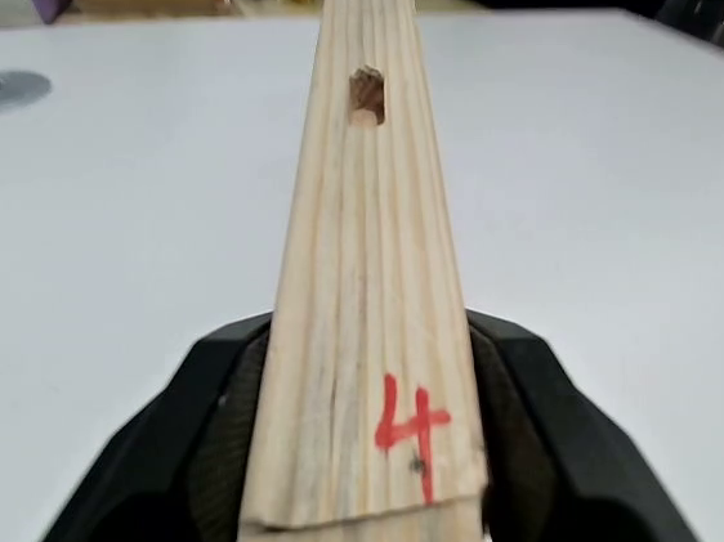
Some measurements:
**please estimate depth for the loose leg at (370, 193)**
About 100 mm

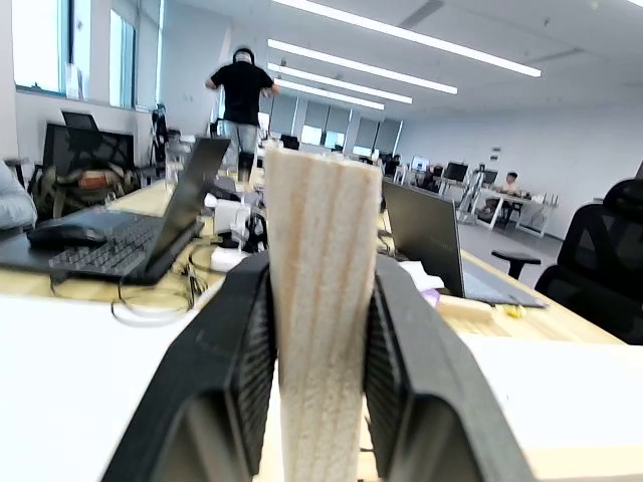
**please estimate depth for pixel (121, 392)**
About 301 mm

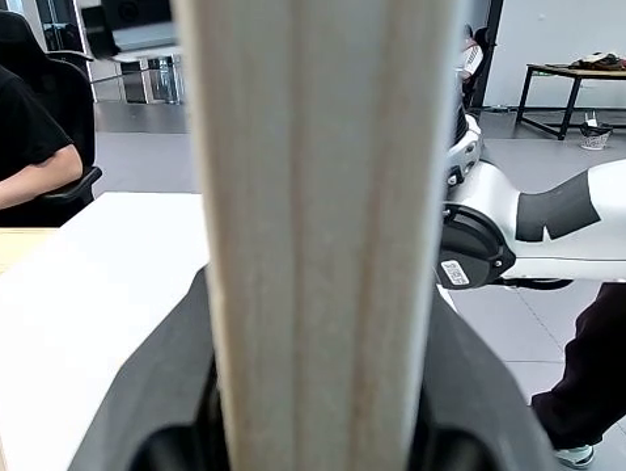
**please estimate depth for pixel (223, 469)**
About 60 mm

